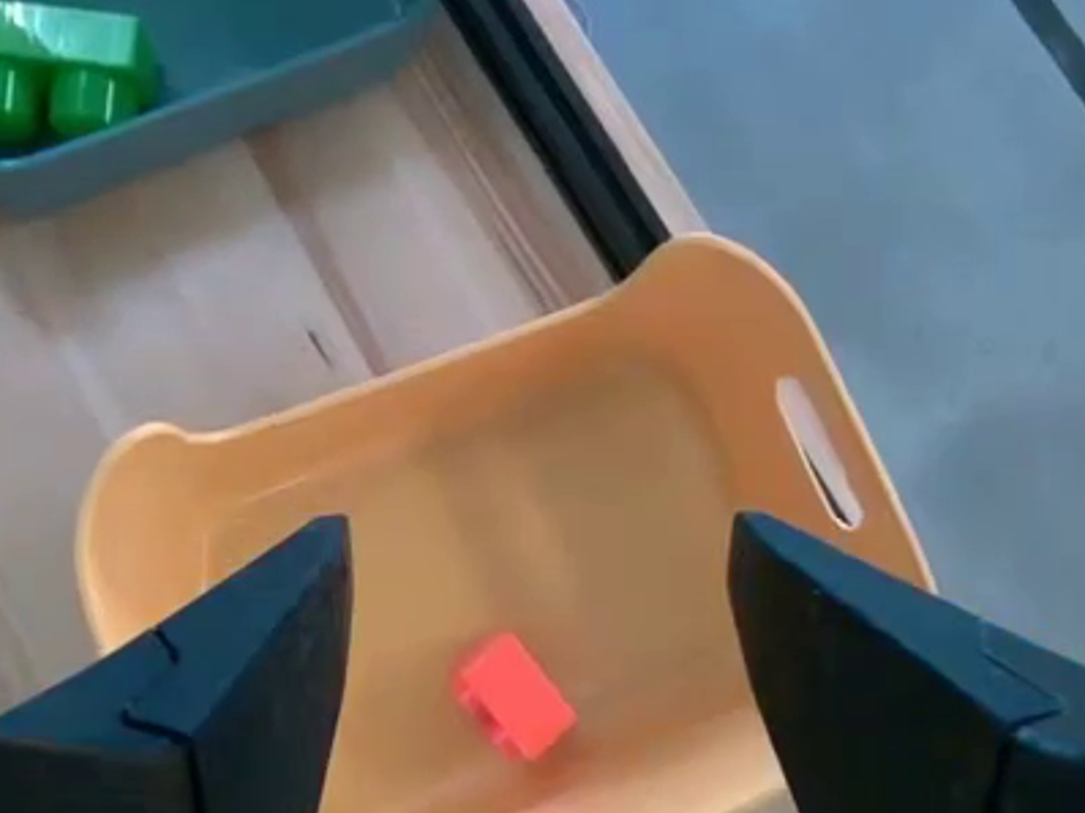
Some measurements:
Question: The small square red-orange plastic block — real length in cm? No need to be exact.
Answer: about 4 cm

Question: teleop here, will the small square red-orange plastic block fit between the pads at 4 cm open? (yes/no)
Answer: yes

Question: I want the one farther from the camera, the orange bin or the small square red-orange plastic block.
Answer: the orange bin

